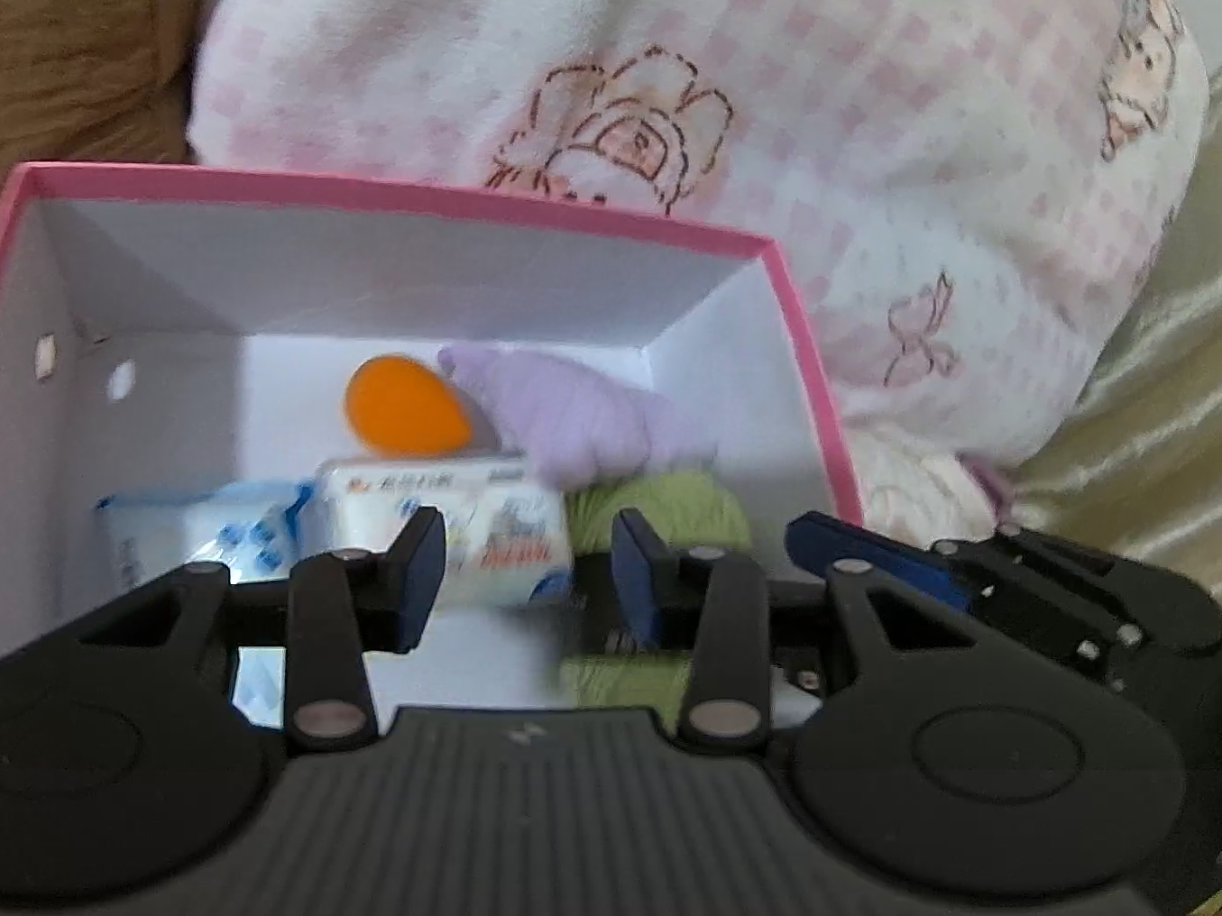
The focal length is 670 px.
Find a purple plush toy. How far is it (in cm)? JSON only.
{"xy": [583, 426], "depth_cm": 25.0}
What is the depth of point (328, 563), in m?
0.097
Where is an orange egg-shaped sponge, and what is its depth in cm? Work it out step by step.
Pixel: (403, 407)
Edges: (344, 405), (461, 405)
Size in the image = 461 - 344 = 117 px
Real size ~ 4.6 cm
Distance = focal length * real size / size in the image = 670 * 4.6 / 117 = 26.3 cm
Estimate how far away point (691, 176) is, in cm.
28.8
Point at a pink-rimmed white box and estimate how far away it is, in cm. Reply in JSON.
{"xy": [178, 325], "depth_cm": 25.7}
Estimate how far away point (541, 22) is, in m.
0.236
